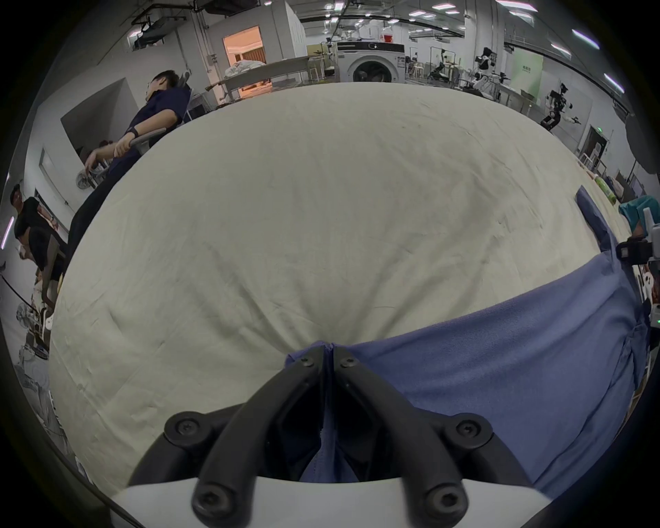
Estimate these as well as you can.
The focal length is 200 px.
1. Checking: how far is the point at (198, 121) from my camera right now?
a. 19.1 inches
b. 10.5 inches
a.
